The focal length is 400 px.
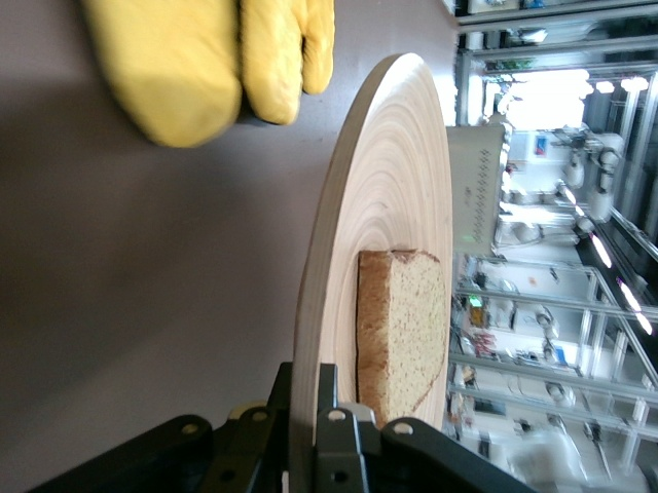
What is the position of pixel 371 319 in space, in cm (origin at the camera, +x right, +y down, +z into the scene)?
(2.5, 4.3, 25.1)

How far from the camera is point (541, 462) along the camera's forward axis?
840mm

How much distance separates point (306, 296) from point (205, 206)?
0.158m

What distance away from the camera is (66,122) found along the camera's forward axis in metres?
0.169

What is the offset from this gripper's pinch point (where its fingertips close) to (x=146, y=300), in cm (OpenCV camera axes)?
(-9.2, -3.5, 5.4)

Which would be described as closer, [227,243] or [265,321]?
[227,243]

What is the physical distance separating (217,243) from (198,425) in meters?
0.170

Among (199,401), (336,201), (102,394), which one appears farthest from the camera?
(199,401)

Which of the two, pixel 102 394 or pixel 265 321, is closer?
pixel 102 394

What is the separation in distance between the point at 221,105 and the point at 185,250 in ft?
0.293

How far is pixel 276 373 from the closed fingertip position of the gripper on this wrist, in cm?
20.8

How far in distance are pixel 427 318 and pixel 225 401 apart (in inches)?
6.44

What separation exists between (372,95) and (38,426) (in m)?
0.200

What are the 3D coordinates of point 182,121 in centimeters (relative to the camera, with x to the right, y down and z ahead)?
(-8.0, -6.9, 21.1)

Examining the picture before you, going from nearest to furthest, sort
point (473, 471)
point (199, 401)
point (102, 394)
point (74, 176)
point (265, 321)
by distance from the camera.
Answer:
point (473, 471), point (74, 176), point (102, 394), point (199, 401), point (265, 321)

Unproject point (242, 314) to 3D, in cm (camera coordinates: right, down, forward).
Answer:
(-6.9, 4.9, 30.5)

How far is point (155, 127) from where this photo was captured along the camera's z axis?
19.9cm

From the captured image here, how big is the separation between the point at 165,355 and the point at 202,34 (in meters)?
0.184

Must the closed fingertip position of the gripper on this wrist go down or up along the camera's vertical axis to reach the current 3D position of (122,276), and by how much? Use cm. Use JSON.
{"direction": "up", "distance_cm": 4.9}

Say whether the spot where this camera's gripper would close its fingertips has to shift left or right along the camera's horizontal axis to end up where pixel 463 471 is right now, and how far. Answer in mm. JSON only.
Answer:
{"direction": "right", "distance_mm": 41}

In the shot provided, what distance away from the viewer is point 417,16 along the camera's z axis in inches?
29.63

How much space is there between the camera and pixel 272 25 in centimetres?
24.8

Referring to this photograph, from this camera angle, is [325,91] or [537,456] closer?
[325,91]

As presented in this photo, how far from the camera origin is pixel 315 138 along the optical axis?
39.1 cm

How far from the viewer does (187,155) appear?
236 millimetres

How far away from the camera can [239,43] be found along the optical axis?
24.5 centimetres

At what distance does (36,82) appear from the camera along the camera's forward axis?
15.7 cm
